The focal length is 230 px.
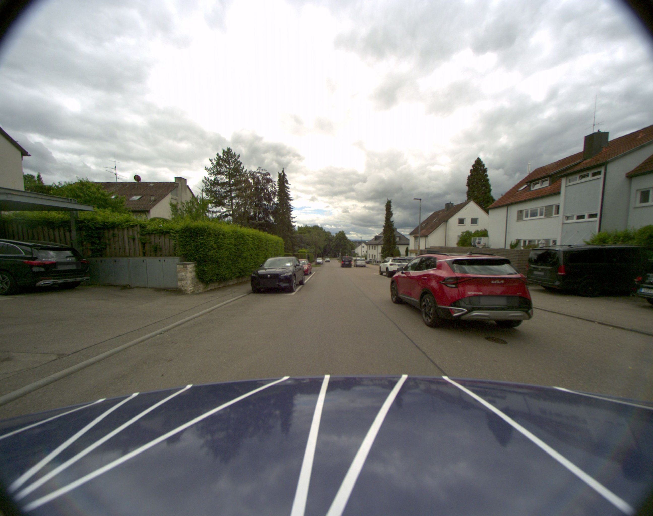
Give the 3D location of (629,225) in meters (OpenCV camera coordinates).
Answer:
(17.70, -2.03, 13.46)

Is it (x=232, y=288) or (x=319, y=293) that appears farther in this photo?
(x=232, y=288)

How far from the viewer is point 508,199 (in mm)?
24159

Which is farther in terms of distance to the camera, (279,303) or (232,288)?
(232,288)

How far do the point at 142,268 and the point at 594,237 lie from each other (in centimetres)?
2404

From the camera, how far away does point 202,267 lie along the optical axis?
31.1 feet

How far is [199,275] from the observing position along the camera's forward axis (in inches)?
372

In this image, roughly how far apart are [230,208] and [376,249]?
45.2 metres

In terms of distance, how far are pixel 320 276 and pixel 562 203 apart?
18693mm

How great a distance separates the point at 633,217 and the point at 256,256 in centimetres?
2247

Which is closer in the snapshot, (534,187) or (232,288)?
(232,288)

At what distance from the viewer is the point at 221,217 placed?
129 ft

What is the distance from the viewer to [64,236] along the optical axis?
916 centimetres

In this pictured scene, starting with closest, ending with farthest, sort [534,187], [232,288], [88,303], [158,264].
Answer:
[88,303]
[158,264]
[232,288]
[534,187]

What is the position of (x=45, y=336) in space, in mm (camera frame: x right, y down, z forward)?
(-5834, 1567, 4745)

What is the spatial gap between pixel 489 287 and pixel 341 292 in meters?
7.67

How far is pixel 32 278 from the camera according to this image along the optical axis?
22.3ft

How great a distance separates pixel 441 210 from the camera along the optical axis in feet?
147

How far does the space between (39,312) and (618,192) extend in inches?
1044

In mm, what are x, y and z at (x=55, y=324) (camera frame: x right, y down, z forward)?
(-6440, 1514, 5429)

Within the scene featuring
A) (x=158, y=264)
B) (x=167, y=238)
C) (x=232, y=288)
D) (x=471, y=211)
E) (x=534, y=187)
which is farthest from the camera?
(x=471, y=211)

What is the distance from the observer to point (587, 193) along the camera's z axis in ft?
47.9

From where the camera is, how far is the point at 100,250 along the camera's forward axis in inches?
378
